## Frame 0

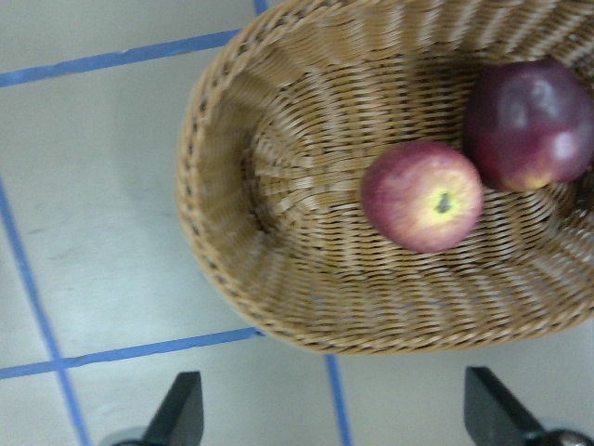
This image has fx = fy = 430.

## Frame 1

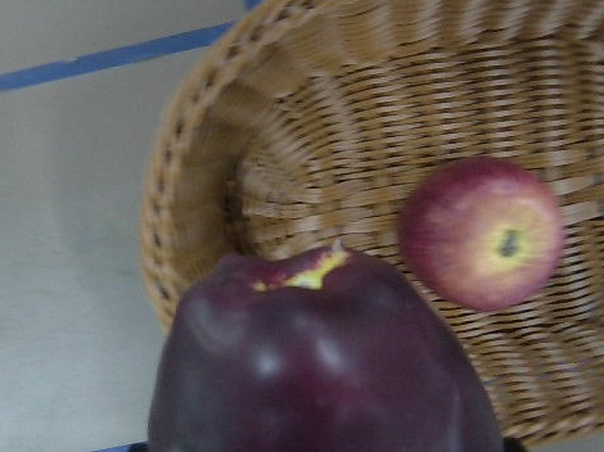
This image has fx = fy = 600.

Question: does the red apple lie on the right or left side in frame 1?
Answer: right

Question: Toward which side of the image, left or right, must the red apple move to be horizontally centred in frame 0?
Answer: left

